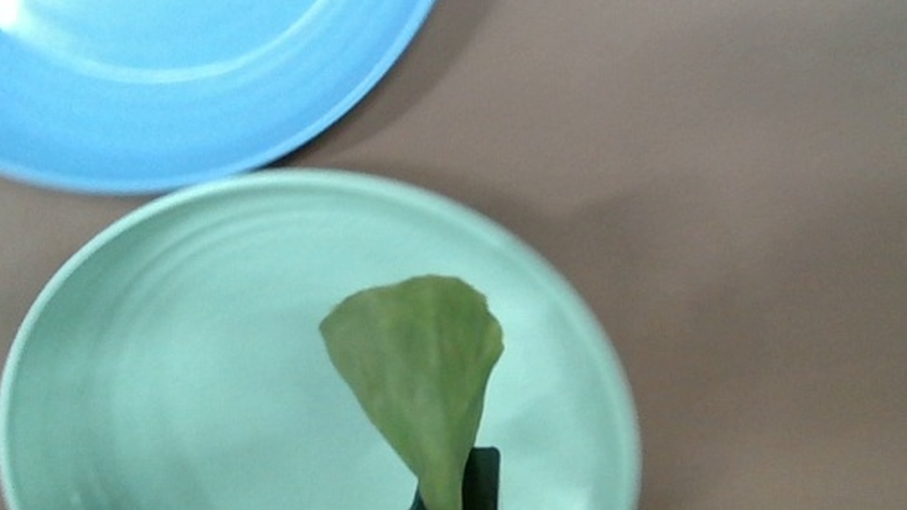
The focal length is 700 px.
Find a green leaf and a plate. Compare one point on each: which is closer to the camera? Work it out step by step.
Green leaf: pixel (415, 345), depth: about 13.4 cm
Plate: pixel (184, 430), depth: about 24.1 cm
Comparison: 13.4 < 24.1
Answer: green leaf
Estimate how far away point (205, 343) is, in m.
0.232
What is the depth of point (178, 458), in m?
0.244
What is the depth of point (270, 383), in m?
0.236
